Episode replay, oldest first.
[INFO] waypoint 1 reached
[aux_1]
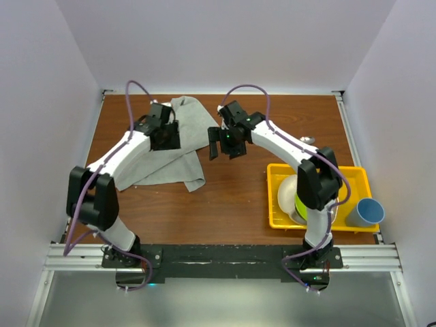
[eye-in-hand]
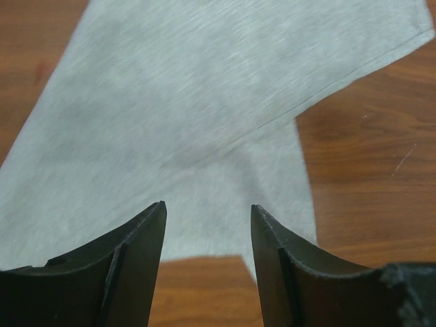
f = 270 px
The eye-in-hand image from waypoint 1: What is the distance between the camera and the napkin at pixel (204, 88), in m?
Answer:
around 0.231 metres
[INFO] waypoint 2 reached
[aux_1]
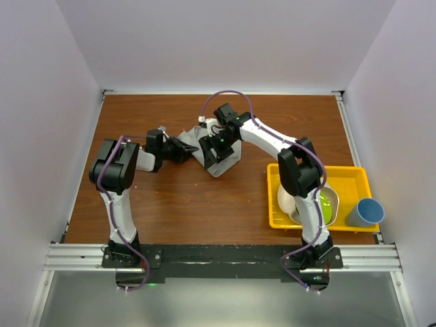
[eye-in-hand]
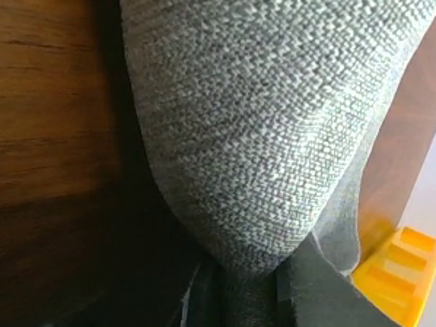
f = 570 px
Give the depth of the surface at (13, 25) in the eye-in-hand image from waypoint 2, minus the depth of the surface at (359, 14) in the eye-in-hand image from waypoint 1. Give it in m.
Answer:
-0.150 metres
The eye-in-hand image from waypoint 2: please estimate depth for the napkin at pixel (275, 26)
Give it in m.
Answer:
around 0.079 metres
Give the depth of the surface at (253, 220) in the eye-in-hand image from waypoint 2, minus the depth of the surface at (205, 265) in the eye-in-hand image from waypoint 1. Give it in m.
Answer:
-0.171 metres
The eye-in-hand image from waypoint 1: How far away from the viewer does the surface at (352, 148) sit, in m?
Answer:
around 0.261 metres
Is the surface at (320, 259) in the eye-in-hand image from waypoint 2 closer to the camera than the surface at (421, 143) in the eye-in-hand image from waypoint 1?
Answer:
yes
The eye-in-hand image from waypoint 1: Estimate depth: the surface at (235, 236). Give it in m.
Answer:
around 0.269 metres
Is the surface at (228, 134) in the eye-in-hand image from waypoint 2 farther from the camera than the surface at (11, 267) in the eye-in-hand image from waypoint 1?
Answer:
no
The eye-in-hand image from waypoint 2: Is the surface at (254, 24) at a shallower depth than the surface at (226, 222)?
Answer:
yes
